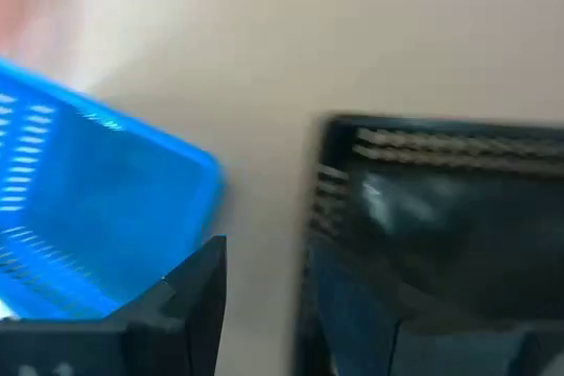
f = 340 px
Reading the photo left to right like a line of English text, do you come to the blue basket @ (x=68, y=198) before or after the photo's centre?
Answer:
before
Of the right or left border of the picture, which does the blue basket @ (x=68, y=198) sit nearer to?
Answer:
left
